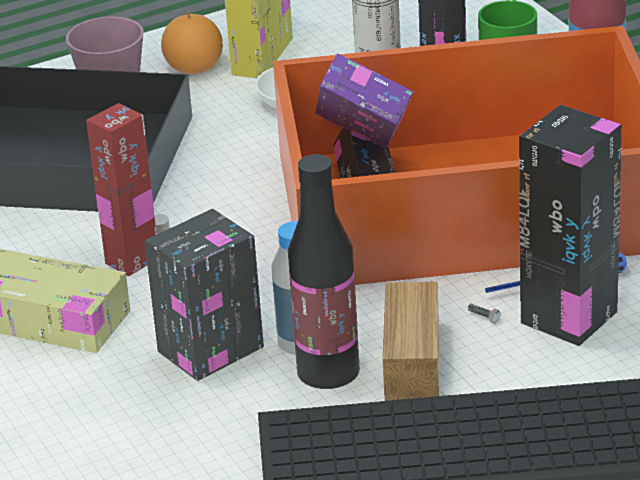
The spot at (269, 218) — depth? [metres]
2.34
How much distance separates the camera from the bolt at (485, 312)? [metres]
2.16
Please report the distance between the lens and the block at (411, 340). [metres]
2.06
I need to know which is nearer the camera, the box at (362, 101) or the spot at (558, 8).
box at (362, 101)
